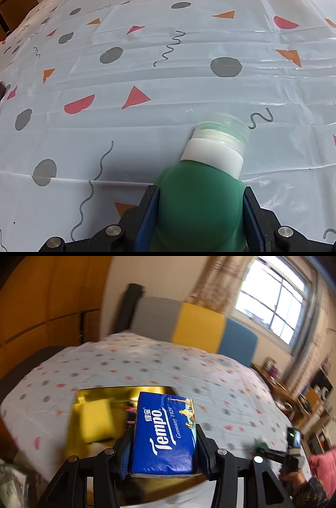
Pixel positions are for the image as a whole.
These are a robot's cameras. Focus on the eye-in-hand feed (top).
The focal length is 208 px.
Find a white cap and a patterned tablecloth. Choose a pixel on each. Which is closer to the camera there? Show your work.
White cap: pixel (213, 151), depth: about 11.1 cm
Patterned tablecloth: pixel (234, 43), depth: about 21.4 cm
Depths: 11.1 < 21.4
Closer to the camera: white cap
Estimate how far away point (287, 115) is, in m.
0.160
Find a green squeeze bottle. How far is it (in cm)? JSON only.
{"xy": [198, 222], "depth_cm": 9.3}
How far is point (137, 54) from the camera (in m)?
0.219
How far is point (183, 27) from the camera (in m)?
0.240
